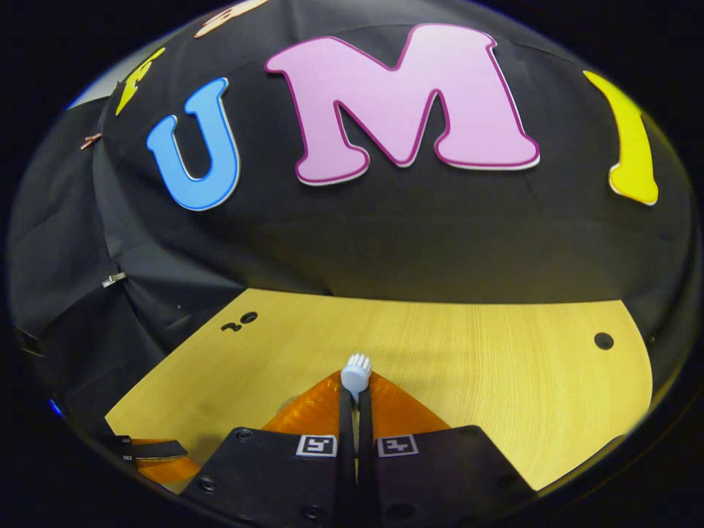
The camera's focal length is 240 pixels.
Give an estimate of the distance between the surface at (292, 145) and the surface at (404, 155). Measure in cm.
Answer: 16.8 cm
Depth reading at the surface at (251, 314) in cm?
Answer: 60.6 cm
Let me know the depth of the surface at (404, 155). Measure in cm.
Answer: 27.4 cm
Compute the norm of the vector from the surface at (251, 314) to the surface at (402, 265). Measure in cm.
Answer: 45.2 cm
